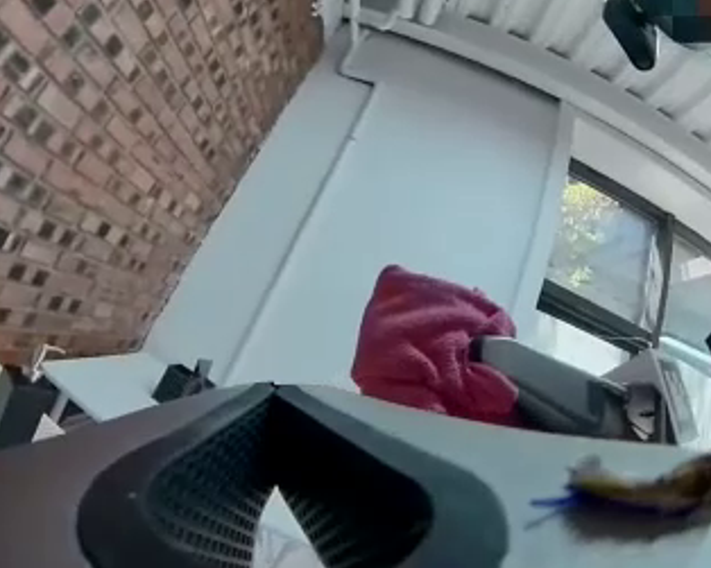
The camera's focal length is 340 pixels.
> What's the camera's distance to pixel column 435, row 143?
1.48 meters
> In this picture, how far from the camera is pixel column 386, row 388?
0.18 meters
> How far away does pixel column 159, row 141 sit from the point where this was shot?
0.81 meters
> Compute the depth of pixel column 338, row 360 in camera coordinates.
1.33 meters
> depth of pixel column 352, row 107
1.50 meters
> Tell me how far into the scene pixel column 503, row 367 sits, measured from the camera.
0.18 meters
